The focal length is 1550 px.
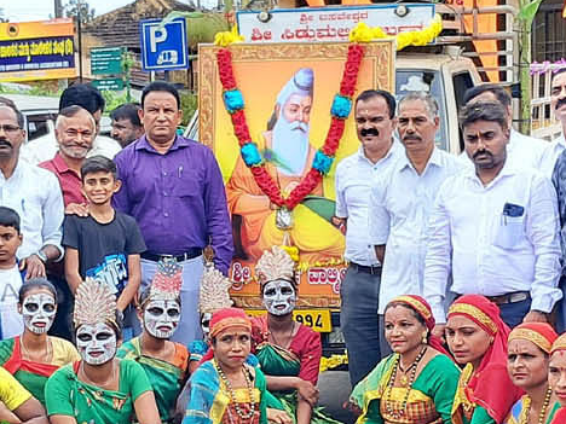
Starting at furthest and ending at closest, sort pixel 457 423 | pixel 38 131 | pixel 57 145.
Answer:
1. pixel 38 131
2. pixel 57 145
3. pixel 457 423

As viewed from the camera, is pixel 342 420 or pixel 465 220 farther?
pixel 342 420

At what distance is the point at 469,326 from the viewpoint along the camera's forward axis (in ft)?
20.9

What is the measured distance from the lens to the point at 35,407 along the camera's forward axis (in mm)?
6182

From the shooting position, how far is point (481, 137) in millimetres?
6824

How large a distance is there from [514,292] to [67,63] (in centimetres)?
2271

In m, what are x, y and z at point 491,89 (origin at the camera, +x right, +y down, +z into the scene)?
(1.00, -0.59, 7.46)

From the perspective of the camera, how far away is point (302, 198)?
8597 millimetres

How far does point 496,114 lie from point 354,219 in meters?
1.11

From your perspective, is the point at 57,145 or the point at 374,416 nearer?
the point at 374,416

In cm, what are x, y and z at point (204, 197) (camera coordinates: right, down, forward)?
(-41, -7, 816)

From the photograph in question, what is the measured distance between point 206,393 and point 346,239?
5.19ft

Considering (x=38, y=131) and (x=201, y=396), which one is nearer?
(x=201, y=396)

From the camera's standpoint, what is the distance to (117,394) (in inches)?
254

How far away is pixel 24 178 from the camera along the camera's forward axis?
764 cm

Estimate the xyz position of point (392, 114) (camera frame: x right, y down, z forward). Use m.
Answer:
(0.55, -0.49, 7.80)

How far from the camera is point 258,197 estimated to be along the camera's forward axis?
867cm

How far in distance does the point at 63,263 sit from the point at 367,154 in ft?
5.27

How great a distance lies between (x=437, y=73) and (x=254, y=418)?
327 cm

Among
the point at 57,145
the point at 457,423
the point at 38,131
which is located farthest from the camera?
the point at 38,131

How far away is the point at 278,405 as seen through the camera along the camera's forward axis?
695 centimetres

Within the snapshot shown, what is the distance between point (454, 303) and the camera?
6756mm

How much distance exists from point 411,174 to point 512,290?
33.5 inches
